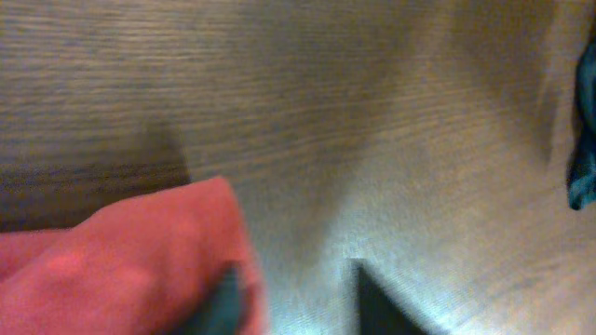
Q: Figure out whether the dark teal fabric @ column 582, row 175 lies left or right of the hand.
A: right
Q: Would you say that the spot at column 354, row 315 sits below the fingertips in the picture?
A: yes
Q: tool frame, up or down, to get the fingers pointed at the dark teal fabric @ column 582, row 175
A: down
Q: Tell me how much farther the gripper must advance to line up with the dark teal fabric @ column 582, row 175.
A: 21.7 centimetres
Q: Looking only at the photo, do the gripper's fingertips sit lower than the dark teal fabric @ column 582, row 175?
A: yes
